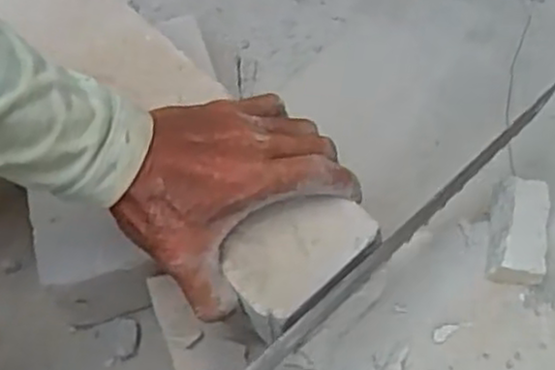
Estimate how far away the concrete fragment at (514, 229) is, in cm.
46.3
